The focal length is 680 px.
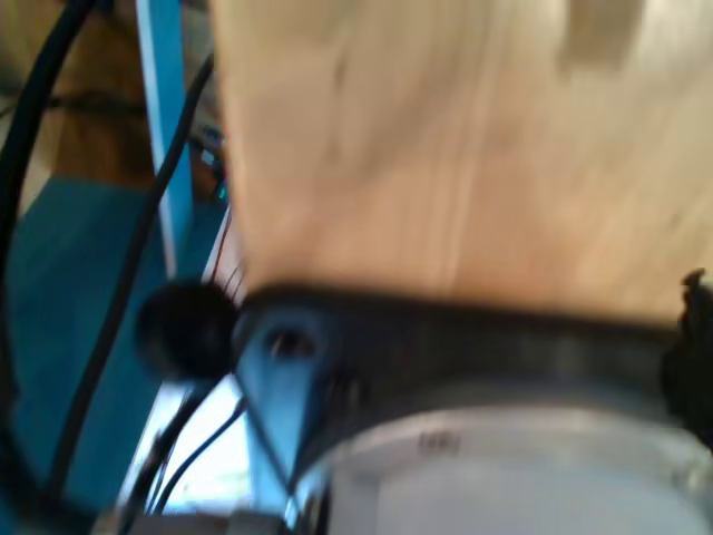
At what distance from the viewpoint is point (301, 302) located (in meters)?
0.137

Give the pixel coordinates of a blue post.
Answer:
(165, 124)

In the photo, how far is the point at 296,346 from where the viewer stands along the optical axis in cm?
14.6

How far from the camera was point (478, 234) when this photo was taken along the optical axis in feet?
0.412

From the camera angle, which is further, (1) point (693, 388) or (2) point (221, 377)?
(2) point (221, 377)

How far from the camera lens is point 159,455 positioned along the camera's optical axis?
219mm

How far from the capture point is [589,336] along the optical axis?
0.136 m

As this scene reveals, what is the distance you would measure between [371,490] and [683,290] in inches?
3.04

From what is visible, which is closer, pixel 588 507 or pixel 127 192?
pixel 588 507

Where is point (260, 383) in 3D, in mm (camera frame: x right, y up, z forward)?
(-22, -26, 157)

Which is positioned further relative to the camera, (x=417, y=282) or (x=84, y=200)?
(x=84, y=200)

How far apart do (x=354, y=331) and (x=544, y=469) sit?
0.047 m

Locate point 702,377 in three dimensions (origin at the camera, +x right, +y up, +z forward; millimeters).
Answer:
(63, -19, 123)

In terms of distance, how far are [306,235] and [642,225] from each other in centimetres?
6.1

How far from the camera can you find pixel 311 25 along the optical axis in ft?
0.333

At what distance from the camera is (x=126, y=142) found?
1.360 meters

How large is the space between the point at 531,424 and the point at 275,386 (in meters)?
0.057

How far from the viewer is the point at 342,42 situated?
103mm
